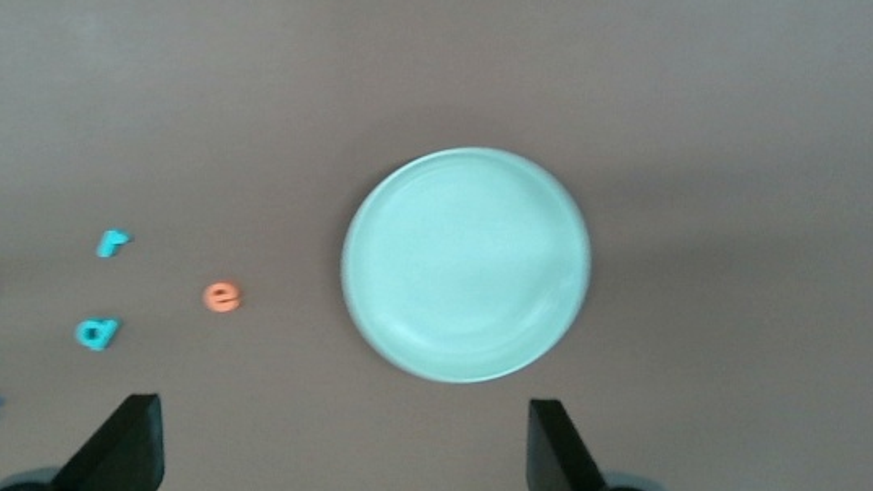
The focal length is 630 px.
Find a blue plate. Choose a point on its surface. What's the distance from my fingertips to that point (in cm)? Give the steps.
Where the fingertips would meet: at (351, 413), depth ≈ 16.4 cm
Blue plate: at (465, 259), depth ≈ 53.4 cm
Ahead = object depth - fingertip depth = 53.4 - 16.4 = 37.0 cm
Right of the fingertips ≈ 7.3 cm
Down from the fingertips ≈ 0.3 cm
Straight-line distance = sqrt(ahead^2 + right^2 + down^2) = sqrt(37.0^2 + 7.3^2 + 0.3^2) = 37.7 cm
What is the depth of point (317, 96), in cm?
51.4
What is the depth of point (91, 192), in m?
0.524
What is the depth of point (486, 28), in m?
0.506
